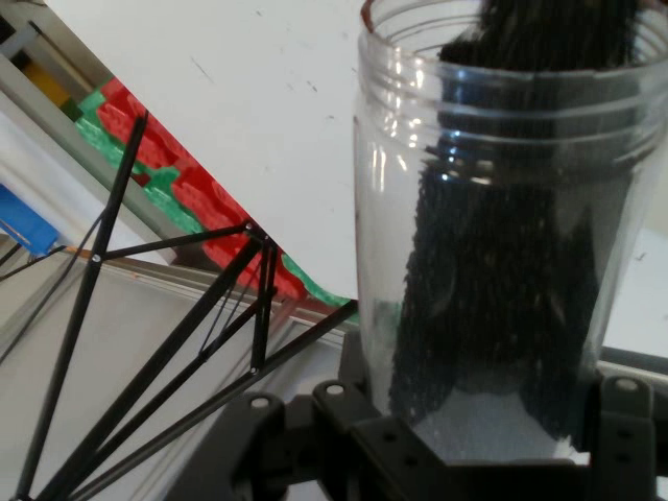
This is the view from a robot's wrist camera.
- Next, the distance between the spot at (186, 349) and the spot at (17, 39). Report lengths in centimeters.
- Approx. 162.4cm
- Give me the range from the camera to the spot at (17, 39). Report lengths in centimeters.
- Approx. 233.6cm
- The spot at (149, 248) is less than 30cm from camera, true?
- No
